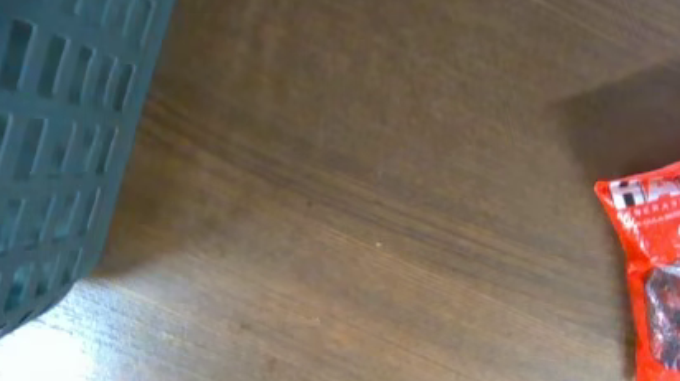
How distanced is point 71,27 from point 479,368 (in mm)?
292

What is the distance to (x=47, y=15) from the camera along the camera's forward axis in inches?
9.14

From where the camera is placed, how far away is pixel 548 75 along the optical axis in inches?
12.95

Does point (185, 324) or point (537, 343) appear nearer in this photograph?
point (537, 343)

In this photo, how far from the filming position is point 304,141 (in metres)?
0.354

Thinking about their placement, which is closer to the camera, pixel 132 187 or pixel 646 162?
pixel 646 162

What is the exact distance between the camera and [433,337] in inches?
13.46

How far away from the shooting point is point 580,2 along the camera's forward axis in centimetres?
32.6

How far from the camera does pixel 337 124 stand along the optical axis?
13.81 inches

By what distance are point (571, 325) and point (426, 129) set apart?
15.8 centimetres

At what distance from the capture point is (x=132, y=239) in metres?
0.374

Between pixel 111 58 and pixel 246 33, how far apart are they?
0.090 m

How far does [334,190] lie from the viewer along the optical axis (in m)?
0.352

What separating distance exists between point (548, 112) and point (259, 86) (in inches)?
7.27

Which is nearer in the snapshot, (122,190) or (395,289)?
(395,289)

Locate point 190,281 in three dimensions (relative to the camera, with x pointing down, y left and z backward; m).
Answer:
(0.061, 0.099, -0.368)

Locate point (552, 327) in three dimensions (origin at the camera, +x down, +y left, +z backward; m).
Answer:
(0.089, -0.138, -0.329)

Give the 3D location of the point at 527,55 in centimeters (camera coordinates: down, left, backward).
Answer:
(-8.5, -11.8, -33.1)

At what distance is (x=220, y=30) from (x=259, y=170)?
9.3cm

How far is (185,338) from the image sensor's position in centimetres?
36.9

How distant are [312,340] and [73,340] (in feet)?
0.545
